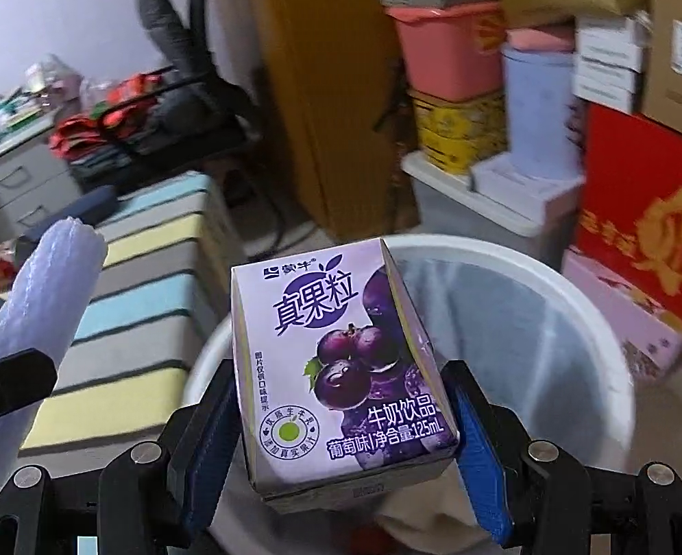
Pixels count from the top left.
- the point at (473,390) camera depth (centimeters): 9.6
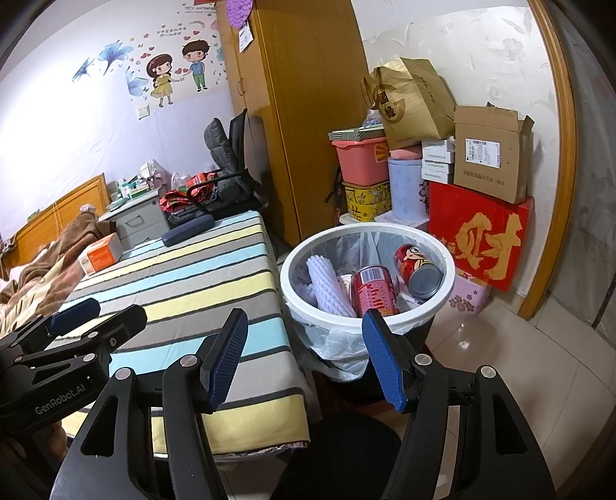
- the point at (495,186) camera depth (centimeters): 48.8
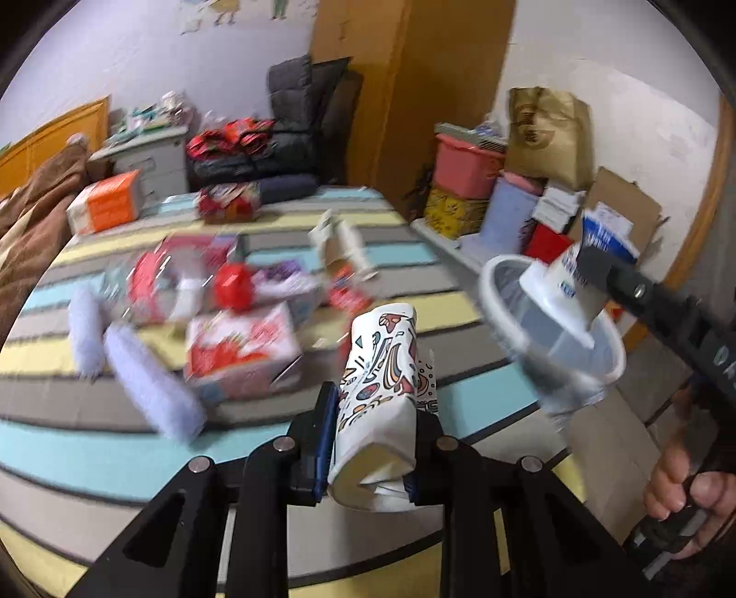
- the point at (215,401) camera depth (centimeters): 16.1
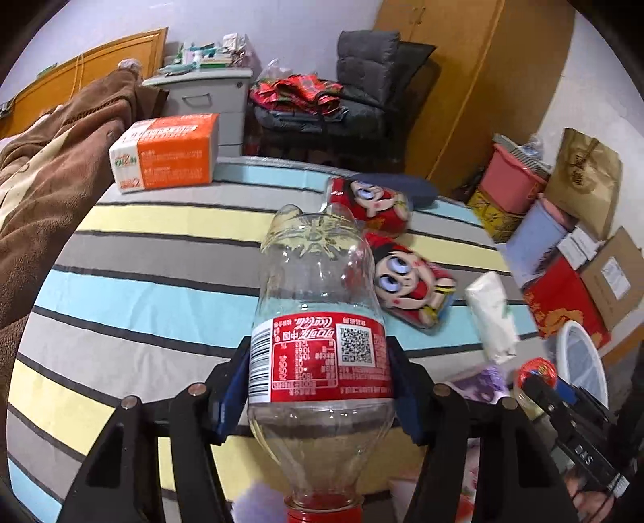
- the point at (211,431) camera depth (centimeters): 6.2
